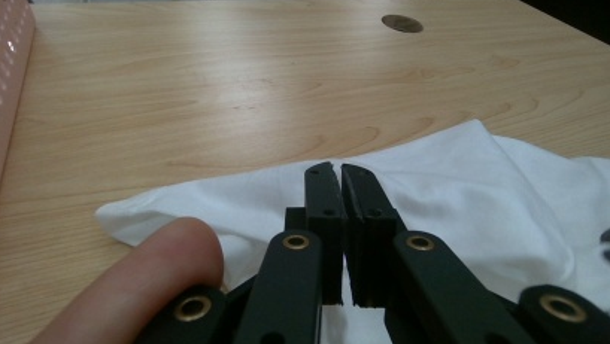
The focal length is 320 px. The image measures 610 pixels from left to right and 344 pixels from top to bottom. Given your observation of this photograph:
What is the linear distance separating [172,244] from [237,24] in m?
0.310

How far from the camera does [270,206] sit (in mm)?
157

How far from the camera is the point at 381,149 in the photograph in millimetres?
219

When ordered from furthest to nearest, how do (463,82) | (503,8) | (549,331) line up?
(503,8) > (463,82) > (549,331)

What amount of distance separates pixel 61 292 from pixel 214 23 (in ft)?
0.886

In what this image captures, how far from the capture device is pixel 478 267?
0.152 m

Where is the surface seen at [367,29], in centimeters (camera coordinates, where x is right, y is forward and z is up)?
(6.8, 34.8, 15.5)

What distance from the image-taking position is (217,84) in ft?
0.822

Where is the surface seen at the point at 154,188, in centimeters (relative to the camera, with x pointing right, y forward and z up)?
(-8.3, 17.9, -0.9)

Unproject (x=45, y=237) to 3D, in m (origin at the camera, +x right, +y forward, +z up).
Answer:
(-0.123, 0.153, -0.031)

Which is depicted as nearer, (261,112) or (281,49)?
(261,112)

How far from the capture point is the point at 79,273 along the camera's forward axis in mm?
144

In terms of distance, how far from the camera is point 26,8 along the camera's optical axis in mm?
261

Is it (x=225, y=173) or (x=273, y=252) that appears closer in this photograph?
(x=273, y=252)

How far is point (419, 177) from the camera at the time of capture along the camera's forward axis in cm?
18.4

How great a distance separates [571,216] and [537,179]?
29mm

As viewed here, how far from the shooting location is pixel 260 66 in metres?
0.275

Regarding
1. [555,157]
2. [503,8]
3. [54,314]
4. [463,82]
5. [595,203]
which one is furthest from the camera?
[503,8]

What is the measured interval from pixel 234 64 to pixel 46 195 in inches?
6.45

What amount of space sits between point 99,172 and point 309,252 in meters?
0.164

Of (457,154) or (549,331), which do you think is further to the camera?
(457,154)

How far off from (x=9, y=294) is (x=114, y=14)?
277 millimetres

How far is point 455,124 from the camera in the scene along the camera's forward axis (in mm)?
245
